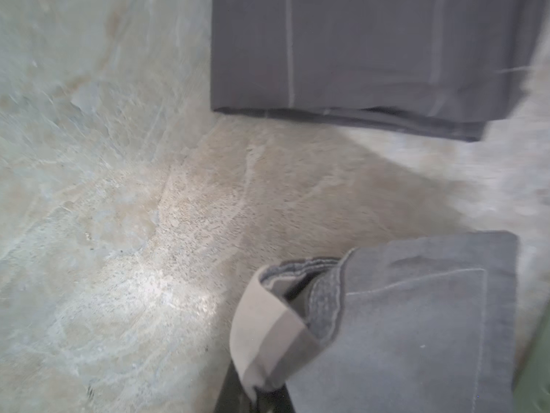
Looking at this photo, would you say the spot at 39,27 is nearer to the camera than the spot at 119,385? Format: JSON
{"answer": true}
Looking at this photo, would you say the spot at 307,105 is nearer to the camera than the spot at 279,252? Format: JSON
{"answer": true}
If you measured straight from the spot at 119,385 to the spot at 279,252 with a ruler, what would you get (inches)? Format: JSON
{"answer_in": 5.9}
Checking: how far is the spot at 39,27 from the spot at 266,207 (inches)? Format: JSON
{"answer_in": 6.1}
Depth of the spot at 68,130 from the viewer (inches)? Format: JSON
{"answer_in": 5.4}
What's the depth of the spot at 482,15 in this frame (inches)? Format: JSON
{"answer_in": 5.7}
So how far away from us is the spot at 266,207 in this picture (inches)? Format: JSON
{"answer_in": 6.4}
